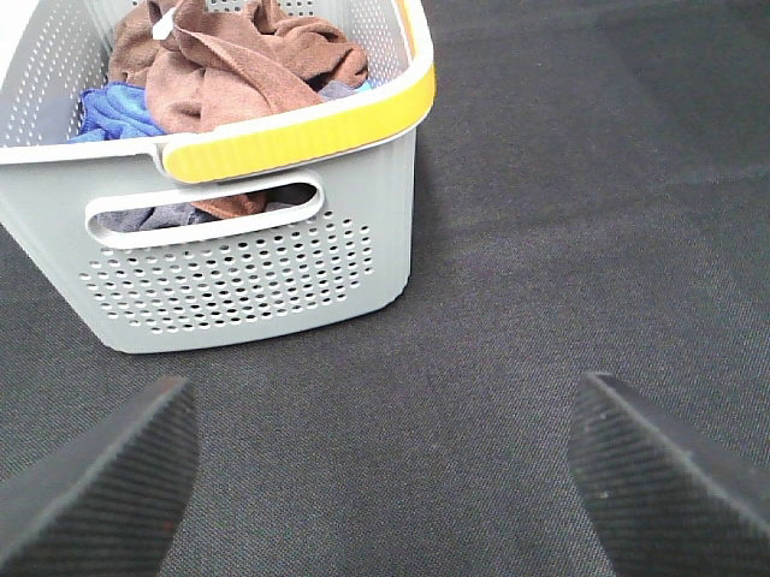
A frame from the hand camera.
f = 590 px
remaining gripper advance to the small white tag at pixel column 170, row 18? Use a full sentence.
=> Along the gripper's pointing direction, the small white tag at pixel column 170, row 18 lies ahead of the fingertips by 14 inches.
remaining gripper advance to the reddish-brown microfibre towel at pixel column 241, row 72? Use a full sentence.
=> Along the gripper's pointing direction, the reddish-brown microfibre towel at pixel column 241, row 72 lies ahead of the fingertips by 13 inches.
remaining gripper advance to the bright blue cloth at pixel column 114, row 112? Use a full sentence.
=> Along the gripper's pointing direction, the bright blue cloth at pixel column 114, row 112 lies ahead of the fingertips by 15 inches.
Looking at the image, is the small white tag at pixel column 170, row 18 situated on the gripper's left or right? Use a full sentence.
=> The small white tag at pixel column 170, row 18 is positioned to the gripper's left.
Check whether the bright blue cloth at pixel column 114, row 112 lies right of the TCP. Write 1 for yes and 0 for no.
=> 0
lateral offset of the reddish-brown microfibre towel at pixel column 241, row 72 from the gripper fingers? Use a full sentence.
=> Seen from the wrist camera, the reddish-brown microfibre towel at pixel column 241, row 72 is offset from the fingertips by 4 inches to the left.
